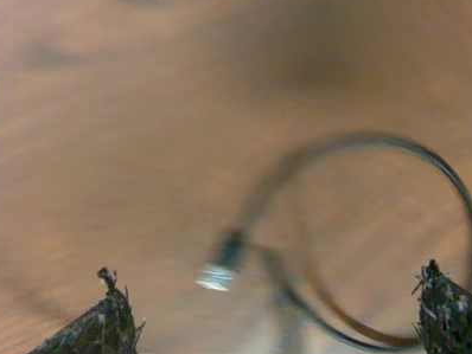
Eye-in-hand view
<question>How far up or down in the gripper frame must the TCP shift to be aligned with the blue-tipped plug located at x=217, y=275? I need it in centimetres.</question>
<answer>down by 8.3cm</answer>
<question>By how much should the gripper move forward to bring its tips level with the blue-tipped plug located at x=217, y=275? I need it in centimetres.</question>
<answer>12.1cm</answer>
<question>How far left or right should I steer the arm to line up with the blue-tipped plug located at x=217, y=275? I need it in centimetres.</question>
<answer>left by 3.1cm</answer>
